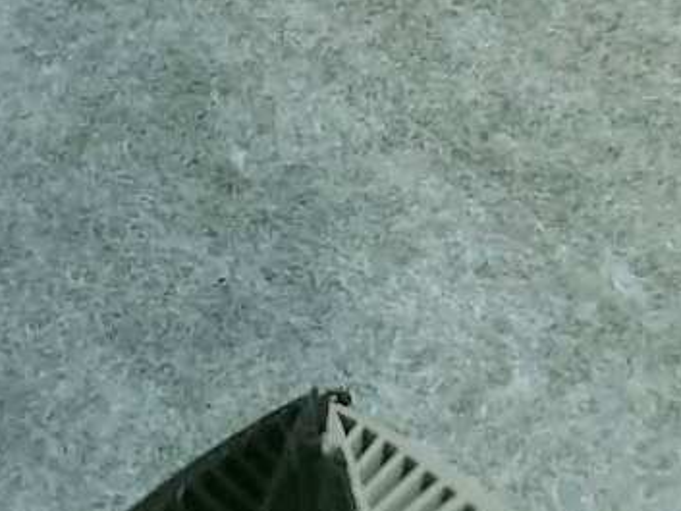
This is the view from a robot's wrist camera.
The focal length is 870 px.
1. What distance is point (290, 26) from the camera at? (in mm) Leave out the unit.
206
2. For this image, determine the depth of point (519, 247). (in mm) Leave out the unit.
189
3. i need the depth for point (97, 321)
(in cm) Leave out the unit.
18.5
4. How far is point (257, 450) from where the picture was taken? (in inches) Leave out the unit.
4.6
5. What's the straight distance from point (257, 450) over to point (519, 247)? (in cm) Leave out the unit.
9.2
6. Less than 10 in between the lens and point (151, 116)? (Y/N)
Y.
